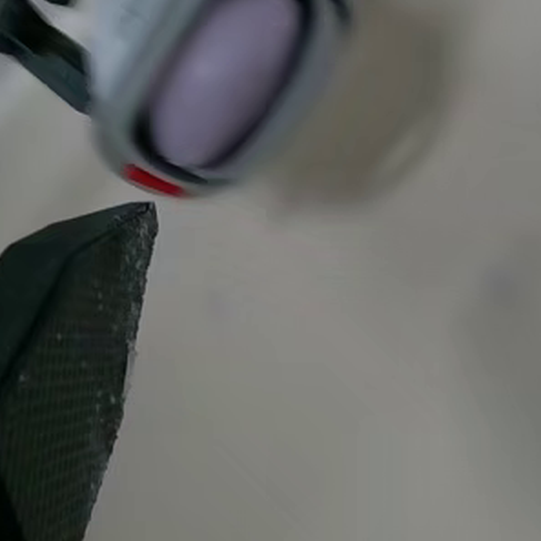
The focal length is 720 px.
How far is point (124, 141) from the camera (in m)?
0.17
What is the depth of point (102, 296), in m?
0.08
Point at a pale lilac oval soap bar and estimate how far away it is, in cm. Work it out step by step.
Location: (221, 84)
Opposite edges: (183, 47), (271, 102)
Apparent size = √((271 - 183)² + (102 - 47)²) = 104 px
Real size ≈ 2.4 cm
Distance from the camera = focal length · real size / apparent size = 720 · 2.4 / 104 = 16.6 cm
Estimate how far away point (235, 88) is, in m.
0.17
